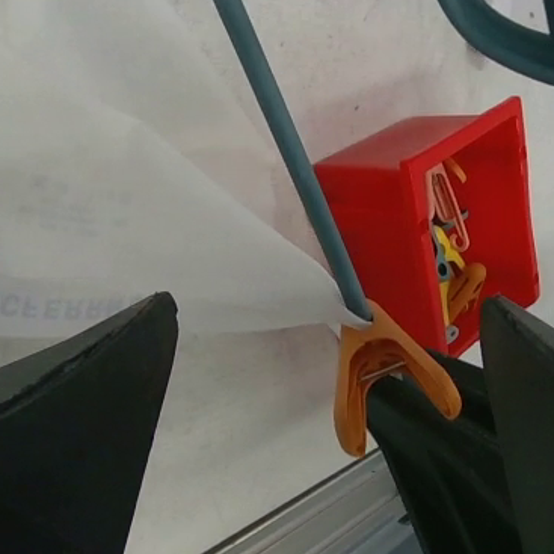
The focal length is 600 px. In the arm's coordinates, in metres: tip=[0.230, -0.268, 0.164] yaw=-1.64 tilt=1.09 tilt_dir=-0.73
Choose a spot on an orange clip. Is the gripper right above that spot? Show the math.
Orange clip: pixel (378, 350)
Where the gripper would land: (72, 250)
Error right in the picture ≈ 0.037 m
Error up in the picture ≈ -0.023 m
Picture right, in the arm's axes = (cos(yaw), sin(yaw)) = (cos(-1.64), sin(-1.64)) = (-0.069, -0.998)
Picture up, in the arm's axes = (-sin(yaw), cos(yaw)) = (0.998, -0.069)
Move = error right × picture right + error up × picture up = 0.037 × (-0.069, -0.998) + (-0.023) × (0.998, -0.069) = (-0.026, -0.035) m
New position = tip + move = (0.230, -0.268) + (-0.026, -0.035) = (0.204, -0.303) m
Distance to move = √((-0.026)² + (-0.035)²) = 0.044 m
Lined up (within 0.02 m)? 0.044 ≥ 0.02, so no
